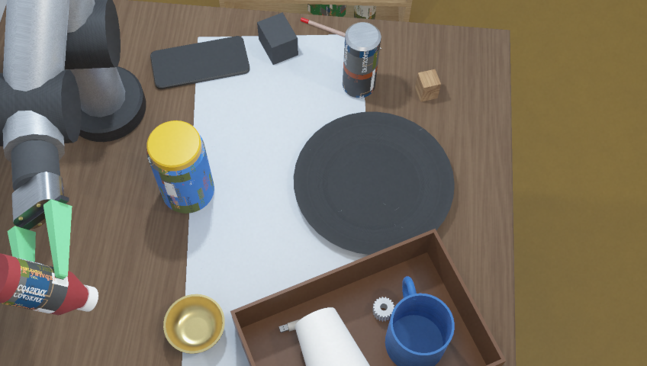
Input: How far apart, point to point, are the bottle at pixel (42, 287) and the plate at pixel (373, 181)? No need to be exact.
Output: About 0.5 meters apart.
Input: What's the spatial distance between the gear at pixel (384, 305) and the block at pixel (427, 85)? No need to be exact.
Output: About 0.4 meters apart.
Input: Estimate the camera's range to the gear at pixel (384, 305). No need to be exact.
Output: Depth: 1.1 meters.
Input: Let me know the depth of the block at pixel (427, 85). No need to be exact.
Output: Its depth is about 1.3 meters.
